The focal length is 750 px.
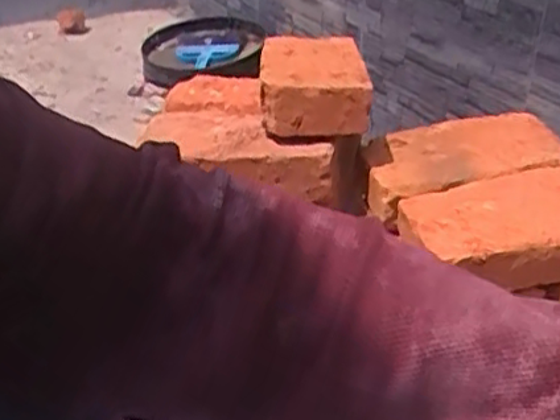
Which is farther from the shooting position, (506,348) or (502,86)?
(502,86)

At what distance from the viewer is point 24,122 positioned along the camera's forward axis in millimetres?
267

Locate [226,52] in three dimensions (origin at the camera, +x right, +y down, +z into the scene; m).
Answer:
(-0.113, -0.333, 1.592)

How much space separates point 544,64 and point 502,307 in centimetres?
84.2

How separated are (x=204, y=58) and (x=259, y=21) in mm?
170

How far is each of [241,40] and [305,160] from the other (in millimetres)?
1058

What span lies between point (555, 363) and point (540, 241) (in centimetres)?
35.6

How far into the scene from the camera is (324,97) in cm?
67.2

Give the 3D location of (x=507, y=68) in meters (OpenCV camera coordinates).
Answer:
(0.332, -0.207, 1.091)

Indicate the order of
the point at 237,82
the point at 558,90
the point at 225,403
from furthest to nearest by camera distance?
1. the point at 558,90
2. the point at 237,82
3. the point at 225,403

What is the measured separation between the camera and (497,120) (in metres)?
0.76

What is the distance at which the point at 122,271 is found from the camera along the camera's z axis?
297mm

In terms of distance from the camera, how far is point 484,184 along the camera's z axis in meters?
0.68

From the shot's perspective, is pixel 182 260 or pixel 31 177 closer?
pixel 31 177

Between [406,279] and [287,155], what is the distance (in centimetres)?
42.1

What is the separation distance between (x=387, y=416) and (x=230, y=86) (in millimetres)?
586

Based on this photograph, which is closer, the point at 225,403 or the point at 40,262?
the point at 40,262

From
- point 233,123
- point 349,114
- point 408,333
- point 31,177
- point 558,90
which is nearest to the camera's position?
point 31,177

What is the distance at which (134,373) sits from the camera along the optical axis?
0.31 m

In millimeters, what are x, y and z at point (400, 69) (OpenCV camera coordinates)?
(209, -243, 1296)

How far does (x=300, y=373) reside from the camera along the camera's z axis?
0.31 m

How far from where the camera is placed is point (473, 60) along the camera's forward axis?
1206mm

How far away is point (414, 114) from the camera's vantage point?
4.270ft
